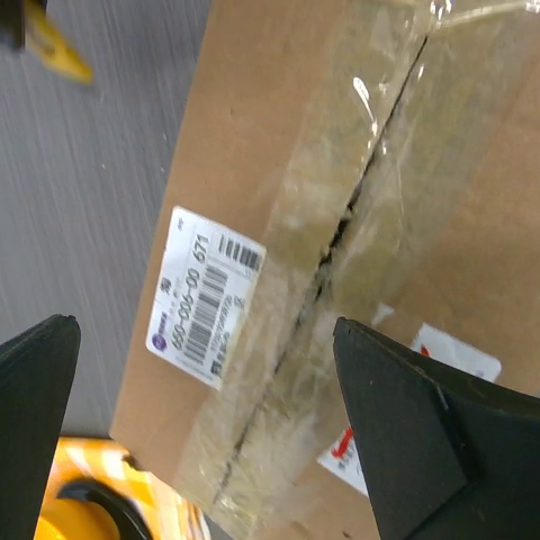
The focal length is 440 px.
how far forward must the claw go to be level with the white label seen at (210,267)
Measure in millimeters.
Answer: ~39 millimeters
